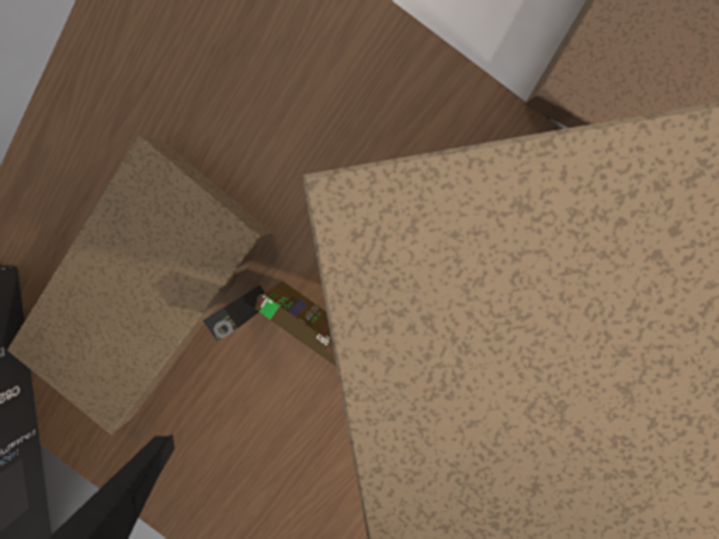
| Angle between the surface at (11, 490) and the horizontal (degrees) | 90 |
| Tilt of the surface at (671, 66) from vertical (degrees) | 90 |
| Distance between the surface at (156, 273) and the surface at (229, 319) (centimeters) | 7.0 |
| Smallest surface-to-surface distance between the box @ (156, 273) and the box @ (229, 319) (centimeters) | 0.9 |
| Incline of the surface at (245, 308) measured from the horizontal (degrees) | 90 |
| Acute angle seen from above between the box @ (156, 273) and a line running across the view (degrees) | 51 |
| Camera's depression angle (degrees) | 76 |
